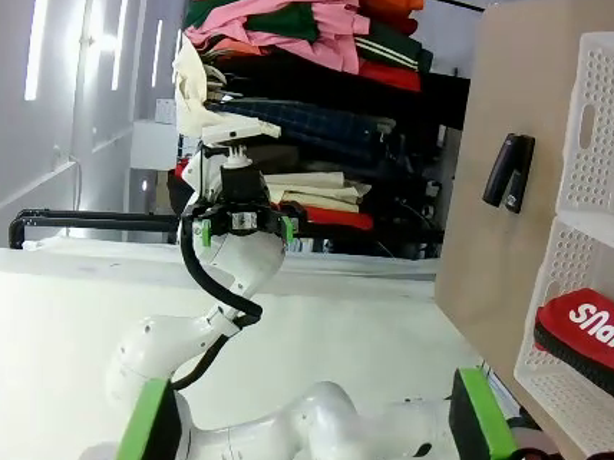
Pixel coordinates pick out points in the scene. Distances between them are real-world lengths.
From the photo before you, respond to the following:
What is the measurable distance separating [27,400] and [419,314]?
1637mm

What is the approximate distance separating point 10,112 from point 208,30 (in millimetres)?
1554

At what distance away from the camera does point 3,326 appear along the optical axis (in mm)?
1715

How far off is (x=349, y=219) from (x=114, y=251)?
3.265 ft

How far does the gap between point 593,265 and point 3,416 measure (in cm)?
212.2

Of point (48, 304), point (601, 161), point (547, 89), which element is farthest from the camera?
point (48, 304)

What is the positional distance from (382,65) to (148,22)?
16.166ft

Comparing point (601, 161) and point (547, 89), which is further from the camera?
point (547, 89)

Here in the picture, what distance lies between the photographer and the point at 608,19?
0.542 metres

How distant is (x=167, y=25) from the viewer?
20.189 ft

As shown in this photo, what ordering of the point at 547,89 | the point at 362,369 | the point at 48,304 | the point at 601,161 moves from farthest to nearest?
the point at 362,369, the point at 48,304, the point at 547,89, the point at 601,161

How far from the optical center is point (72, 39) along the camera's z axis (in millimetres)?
3525

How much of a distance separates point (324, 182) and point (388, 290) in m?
0.523

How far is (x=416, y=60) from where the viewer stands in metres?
1.848

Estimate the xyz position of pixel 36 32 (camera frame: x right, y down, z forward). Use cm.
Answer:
(-169.9, -124.7, 279.9)

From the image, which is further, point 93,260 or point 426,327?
point 426,327

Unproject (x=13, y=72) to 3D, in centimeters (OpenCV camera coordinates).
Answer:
(-167.9, -90.6, 255.4)

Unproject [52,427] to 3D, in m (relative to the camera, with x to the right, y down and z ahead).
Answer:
(-1.026, 0.795, 1.814)

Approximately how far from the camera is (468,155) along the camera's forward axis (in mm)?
937

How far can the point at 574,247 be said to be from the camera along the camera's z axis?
1.850 feet

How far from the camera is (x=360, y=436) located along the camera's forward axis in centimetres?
85.4

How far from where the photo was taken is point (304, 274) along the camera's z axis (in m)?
2.176

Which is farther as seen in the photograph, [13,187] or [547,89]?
[13,187]
